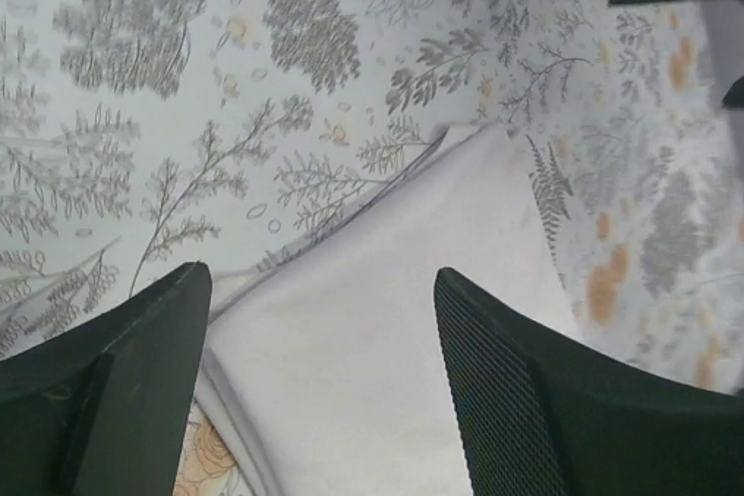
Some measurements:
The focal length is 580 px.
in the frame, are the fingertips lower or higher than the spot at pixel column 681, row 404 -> higher
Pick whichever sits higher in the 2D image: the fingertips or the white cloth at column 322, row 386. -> the fingertips
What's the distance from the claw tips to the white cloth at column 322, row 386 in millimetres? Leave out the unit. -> 125
